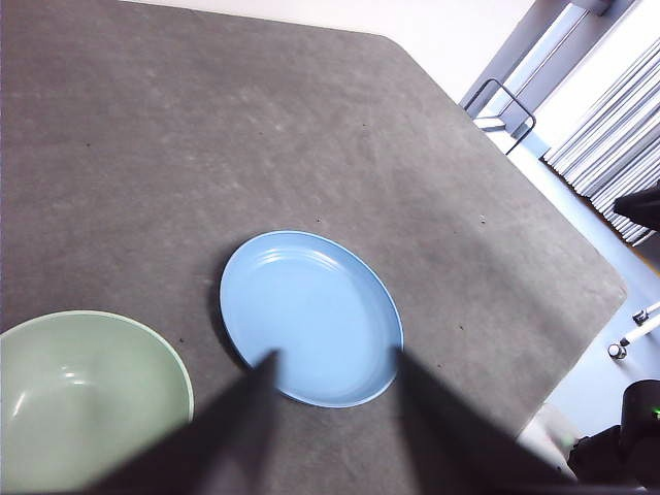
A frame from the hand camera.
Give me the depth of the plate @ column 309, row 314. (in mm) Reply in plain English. That's 478 millimetres.
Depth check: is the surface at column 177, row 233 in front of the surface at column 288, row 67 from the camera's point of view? Yes
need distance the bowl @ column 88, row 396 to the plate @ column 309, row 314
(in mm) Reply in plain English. I get 208 millimetres.
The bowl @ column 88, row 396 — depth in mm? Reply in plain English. Estimated at 345 millimetres.
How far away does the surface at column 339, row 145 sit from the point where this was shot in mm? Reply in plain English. 724 millimetres.
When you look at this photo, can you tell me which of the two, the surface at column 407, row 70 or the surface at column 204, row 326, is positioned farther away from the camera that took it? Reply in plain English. The surface at column 407, row 70 sits farther back.
